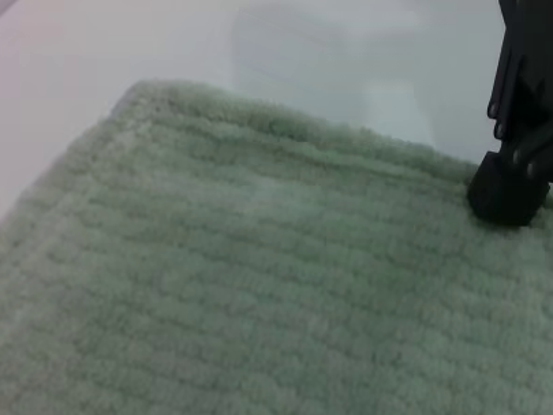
Input: What's the distance to the towel seen at (301, 389) from the camera position? Report lengths in mm. Use a full sentence.
Output: In this image, the depth of the towel seen at (301, 389) is roughly 246 mm.
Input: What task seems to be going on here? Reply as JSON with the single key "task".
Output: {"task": "handling a green towel, perhaps to fold or straighten it"}
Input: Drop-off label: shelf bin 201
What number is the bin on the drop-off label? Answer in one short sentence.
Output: The drop-off label gives bin number 201.
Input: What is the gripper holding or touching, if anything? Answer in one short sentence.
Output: The black gripper seems to be touching the edge of the green towel.
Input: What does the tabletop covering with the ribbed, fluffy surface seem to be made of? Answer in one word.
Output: Fabric
